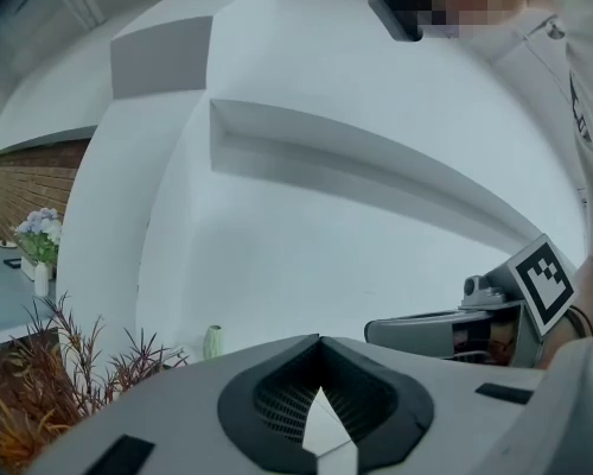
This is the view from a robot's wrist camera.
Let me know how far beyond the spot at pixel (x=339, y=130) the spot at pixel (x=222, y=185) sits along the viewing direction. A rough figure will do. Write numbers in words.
Ten centimetres.
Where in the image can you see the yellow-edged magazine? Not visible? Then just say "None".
None
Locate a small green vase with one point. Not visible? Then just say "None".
(x=214, y=342)
